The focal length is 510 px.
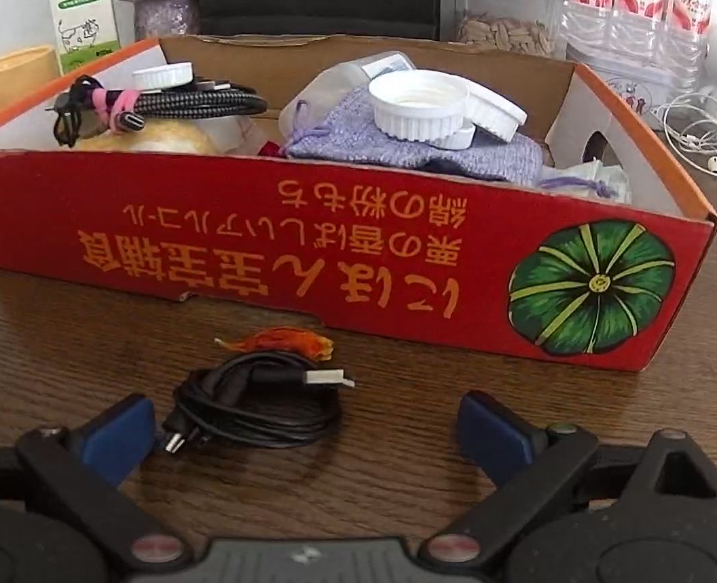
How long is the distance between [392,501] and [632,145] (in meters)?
0.191

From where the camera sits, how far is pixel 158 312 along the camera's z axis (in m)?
0.196

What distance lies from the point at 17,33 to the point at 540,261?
893mm

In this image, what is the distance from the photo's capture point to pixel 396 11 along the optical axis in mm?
437

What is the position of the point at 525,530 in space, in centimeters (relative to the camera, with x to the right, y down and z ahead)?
(2.5, 3.4, 6.5)

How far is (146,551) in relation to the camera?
54 mm

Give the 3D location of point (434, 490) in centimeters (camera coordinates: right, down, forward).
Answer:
(2.4, 5.9, 14.3)

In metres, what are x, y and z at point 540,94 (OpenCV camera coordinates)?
(0.132, -0.138, 0.325)

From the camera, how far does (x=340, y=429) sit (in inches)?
6.29

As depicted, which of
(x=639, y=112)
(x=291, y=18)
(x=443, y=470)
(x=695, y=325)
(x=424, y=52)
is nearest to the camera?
(x=443, y=470)

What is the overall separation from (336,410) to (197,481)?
0.049m

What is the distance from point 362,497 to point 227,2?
0.510 metres

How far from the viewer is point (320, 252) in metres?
0.169

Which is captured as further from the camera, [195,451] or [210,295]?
[210,295]

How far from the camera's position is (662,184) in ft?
0.568

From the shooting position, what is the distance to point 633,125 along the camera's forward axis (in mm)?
210

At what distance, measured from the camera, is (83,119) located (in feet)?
0.658

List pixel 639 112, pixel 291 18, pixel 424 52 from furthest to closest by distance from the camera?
1. pixel 291 18
2. pixel 639 112
3. pixel 424 52

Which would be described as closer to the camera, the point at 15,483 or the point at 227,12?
the point at 15,483

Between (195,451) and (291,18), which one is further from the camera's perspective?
(291,18)

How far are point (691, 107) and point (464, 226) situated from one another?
44.5 centimetres

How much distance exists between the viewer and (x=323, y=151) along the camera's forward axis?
17.4 centimetres

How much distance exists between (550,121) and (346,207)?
0.828 ft
